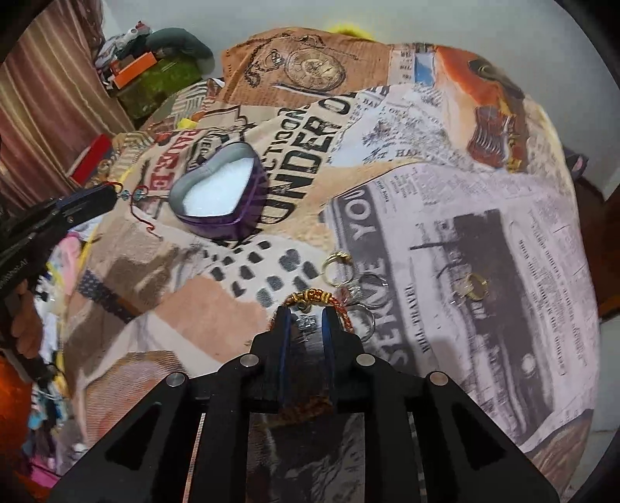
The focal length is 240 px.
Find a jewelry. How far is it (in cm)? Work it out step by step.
Pixel: (341, 257)
Opposite edges: (322, 277), (352, 262)
Span in the image = √((352 - 322)² + (277 - 262)²) = 34 px
True span ≈ 2.0 cm
Depth = focal length × true span / span in the image = 240 × 2.0 / 34 = 14.1 cm
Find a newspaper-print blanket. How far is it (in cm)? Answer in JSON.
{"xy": [410, 158], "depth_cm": 17.4}
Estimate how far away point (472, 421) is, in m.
0.043
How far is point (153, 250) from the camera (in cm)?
21.5
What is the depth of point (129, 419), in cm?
4.3
